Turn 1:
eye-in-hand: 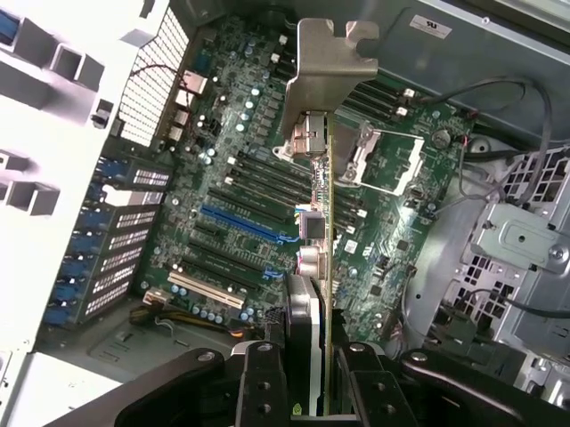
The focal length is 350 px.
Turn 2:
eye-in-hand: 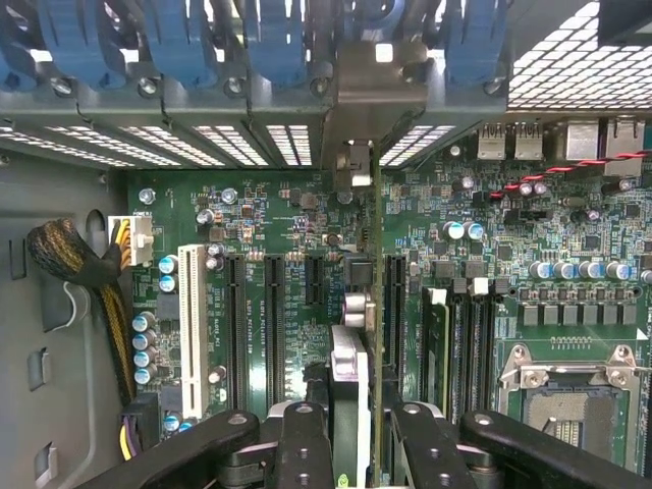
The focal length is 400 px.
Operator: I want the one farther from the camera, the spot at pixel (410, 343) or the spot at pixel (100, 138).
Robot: The spot at pixel (410, 343).
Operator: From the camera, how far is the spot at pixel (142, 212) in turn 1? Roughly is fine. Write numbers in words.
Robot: Thirty-four centimetres.
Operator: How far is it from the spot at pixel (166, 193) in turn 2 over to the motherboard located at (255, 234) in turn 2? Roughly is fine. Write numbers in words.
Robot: Five centimetres.
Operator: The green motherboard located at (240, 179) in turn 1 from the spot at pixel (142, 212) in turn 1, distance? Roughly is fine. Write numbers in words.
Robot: Eleven centimetres.
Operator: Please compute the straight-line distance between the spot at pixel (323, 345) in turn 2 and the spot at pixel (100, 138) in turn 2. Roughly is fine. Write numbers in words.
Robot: Fourteen centimetres.
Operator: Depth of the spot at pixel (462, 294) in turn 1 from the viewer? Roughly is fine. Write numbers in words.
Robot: Thirty-nine centimetres.
